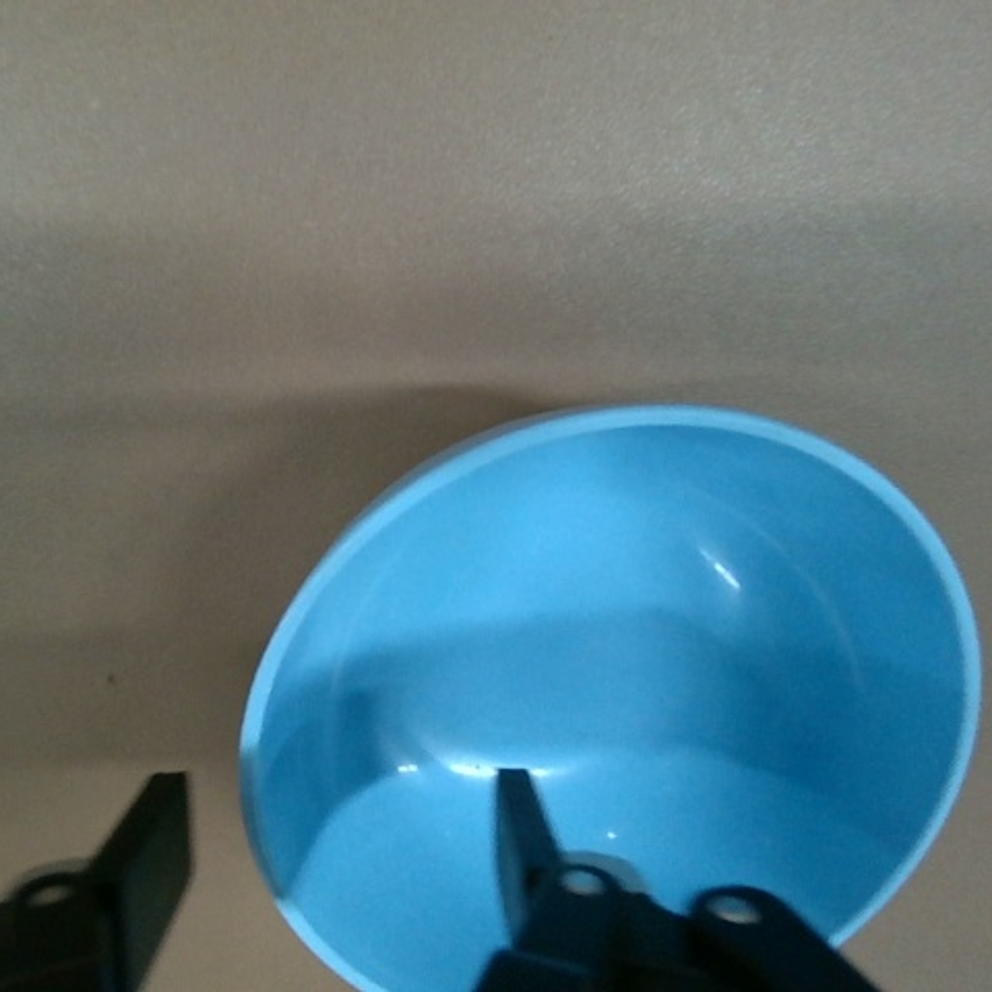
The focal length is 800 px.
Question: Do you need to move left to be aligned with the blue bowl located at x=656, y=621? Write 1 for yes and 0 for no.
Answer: 0

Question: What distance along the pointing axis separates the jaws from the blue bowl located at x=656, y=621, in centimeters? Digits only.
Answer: 2.8

